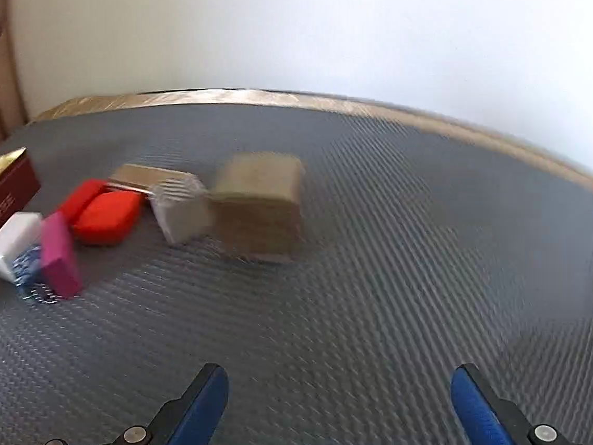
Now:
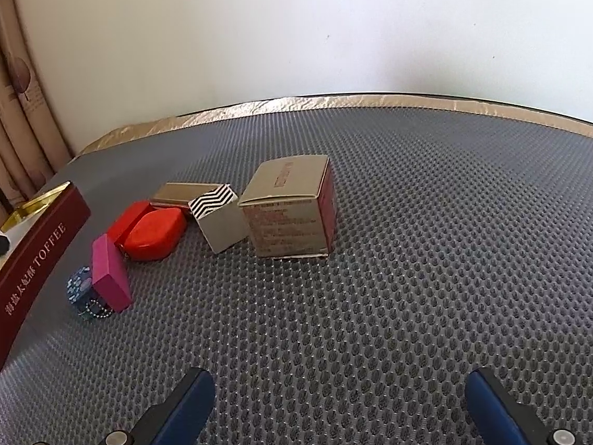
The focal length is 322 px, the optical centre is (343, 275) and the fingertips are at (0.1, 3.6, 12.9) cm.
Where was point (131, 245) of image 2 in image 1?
[84, 227]
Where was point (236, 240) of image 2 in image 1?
[197, 234]
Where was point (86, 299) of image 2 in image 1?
[33, 282]
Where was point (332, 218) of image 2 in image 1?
[300, 222]
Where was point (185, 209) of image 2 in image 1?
[145, 194]
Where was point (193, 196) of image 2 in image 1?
[154, 181]
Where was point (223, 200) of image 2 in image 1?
[188, 190]
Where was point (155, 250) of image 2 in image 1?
[110, 236]
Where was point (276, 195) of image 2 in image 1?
[249, 192]
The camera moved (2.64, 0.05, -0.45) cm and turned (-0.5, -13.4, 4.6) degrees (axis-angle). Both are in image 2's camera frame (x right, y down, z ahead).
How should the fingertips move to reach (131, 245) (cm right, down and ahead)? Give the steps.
In image 1: (84, 227)
Lens distortion: too large to triangulate
Depth by eye ≈ 20.7 cm
Right of the camera ≈ -16.2 cm
Down from the camera ≈ -2.3 cm
Offset = (right, down, depth) - fingertips = (-16.2, -2.3, 20.7) - (0.1, 3.6, 12.9) = (-16.3, -5.9, 7.8) cm
If I closed now, would that point be between the fingertips? no
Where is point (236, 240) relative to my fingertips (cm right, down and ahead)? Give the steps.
In image 1: (197, 234)
Lens distortion: too large to triangulate
Depth by eye ≈ 21.5 cm
Right of the camera ≈ -7.5 cm
Down from the camera ≈ -2.4 cm
Offset = (right, down, depth) - fingertips = (-7.5, -2.4, 21.5) - (0.1, 3.6, 12.9) = (-7.6, -6.0, 8.6) cm
If I closed now, would that point be between the fingertips? no
